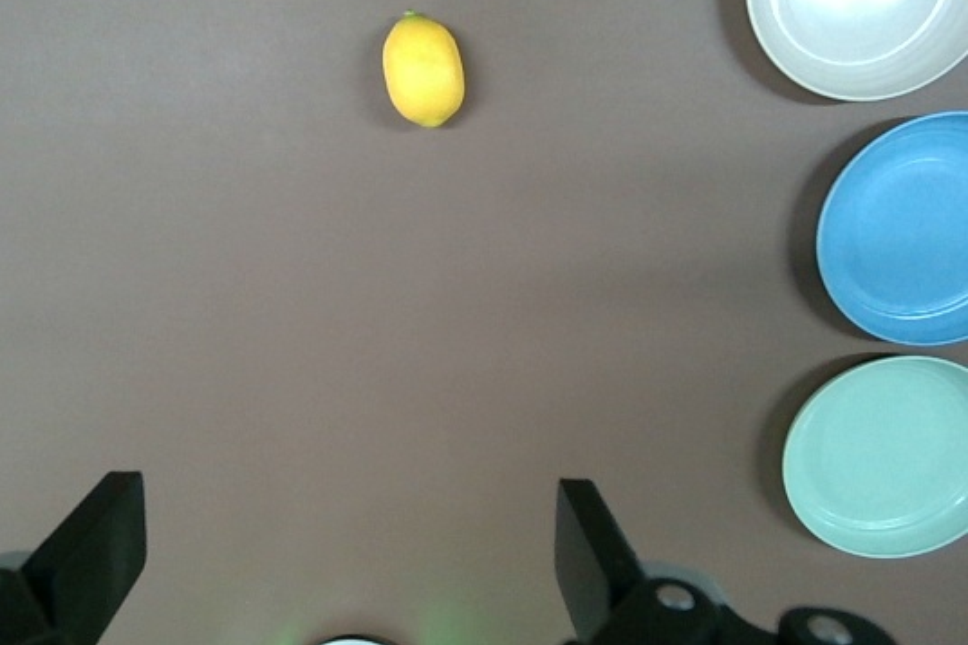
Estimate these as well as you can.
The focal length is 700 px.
**For this image, determine the depth of the lemon at <423, 71>. Report lengths in cm. Round it.**
Around 53cm.

**What's the left-right separation from the fingertips to the lemon at <423, 71>, in cm? Round it.**
Right by 3cm.

**Vertically, in the gripper's view, how far is the lemon at <423, 71> from the jaws' center line, in cm? Round it.**
Up by 16cm.

